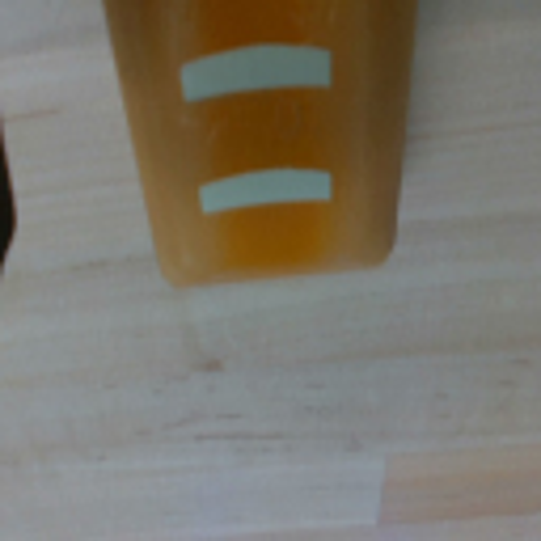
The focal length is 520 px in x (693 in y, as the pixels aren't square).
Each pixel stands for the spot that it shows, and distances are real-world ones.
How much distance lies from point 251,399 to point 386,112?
0.09 metres

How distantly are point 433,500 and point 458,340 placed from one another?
0.215ft

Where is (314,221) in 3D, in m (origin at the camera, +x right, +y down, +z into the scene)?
(0.007, -0.006, 0.084)

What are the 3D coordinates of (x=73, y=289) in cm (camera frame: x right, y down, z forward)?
(-4.9, 0.4, 12.9)

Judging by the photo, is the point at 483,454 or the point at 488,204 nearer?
the point at 488,204

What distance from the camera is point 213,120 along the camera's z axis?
7.5 cm

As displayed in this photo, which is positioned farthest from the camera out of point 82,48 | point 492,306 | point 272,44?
point 492,306

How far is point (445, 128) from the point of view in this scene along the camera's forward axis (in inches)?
4.27

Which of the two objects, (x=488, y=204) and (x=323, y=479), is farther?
(x=323, y=479)

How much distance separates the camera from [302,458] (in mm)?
172

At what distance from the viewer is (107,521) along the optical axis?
0.19m

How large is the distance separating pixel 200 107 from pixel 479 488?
6.16 inches

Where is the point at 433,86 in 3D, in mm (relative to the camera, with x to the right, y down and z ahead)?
(32, -27, 103)

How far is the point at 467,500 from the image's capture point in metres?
0.19

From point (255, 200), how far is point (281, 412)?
88 mm

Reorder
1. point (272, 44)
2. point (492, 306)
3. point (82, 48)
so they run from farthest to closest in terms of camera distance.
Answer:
point (492, 306) → point (82, 48) → point (272, 44)

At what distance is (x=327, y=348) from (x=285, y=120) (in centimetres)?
7.8

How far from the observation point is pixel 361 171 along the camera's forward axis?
3.30 inches

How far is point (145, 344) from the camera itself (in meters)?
0.14

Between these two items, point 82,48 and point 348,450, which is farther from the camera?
point 348,450

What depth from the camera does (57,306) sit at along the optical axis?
0.13 meters

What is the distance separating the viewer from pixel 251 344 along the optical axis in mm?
142
